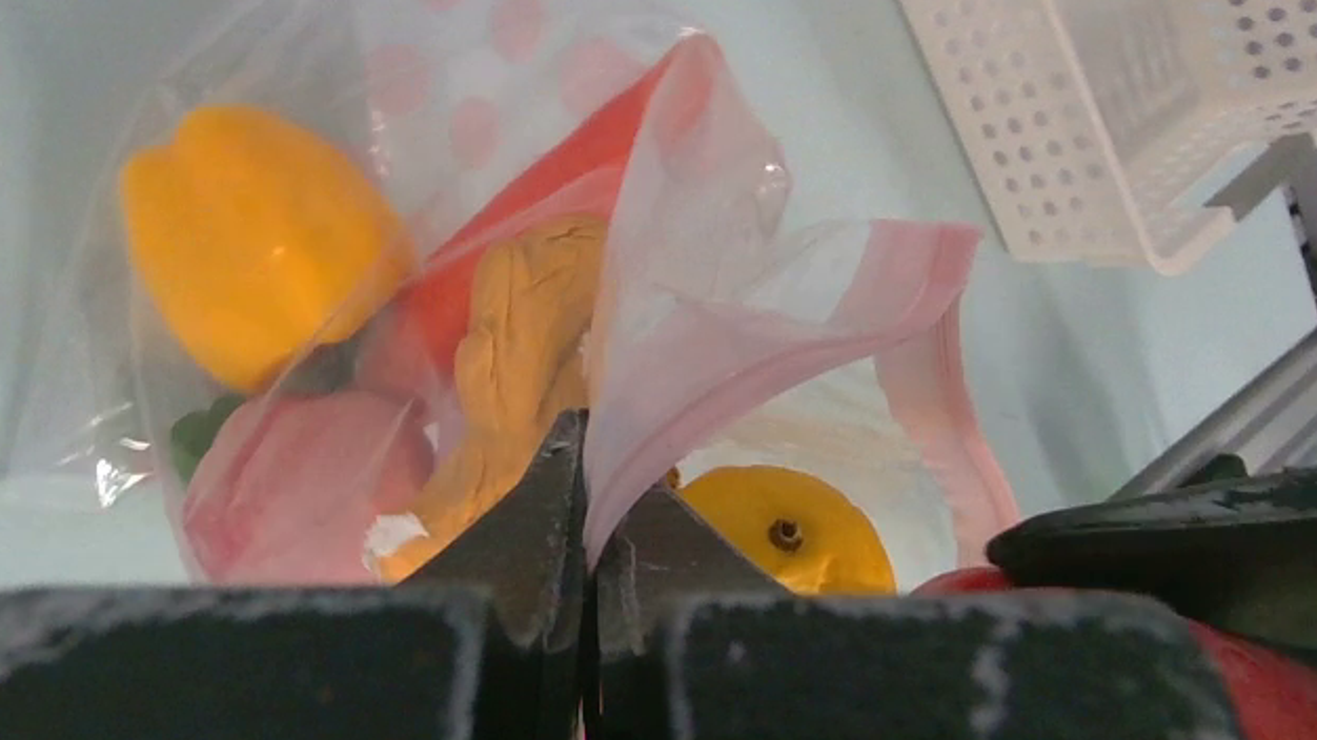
I'm about to grab the yellow pepper seen at [268, 238]. How wide is it, in centimetres? No need to be exact.
Answer: 7
